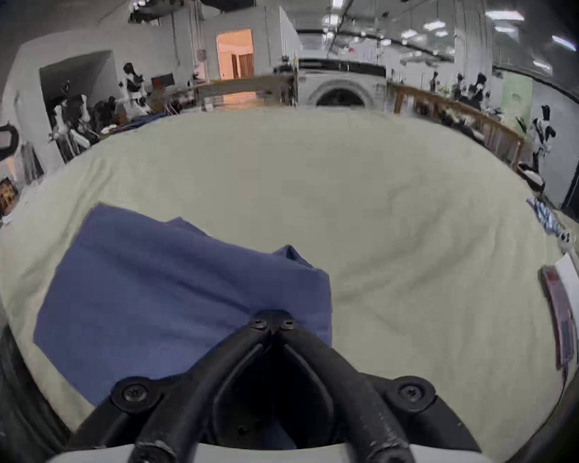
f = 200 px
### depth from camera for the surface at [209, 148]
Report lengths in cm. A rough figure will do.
36

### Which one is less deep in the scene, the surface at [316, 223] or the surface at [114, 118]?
surface at [316, 223]

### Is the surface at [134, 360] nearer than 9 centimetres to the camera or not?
No.

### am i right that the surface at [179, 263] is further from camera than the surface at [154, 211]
No.

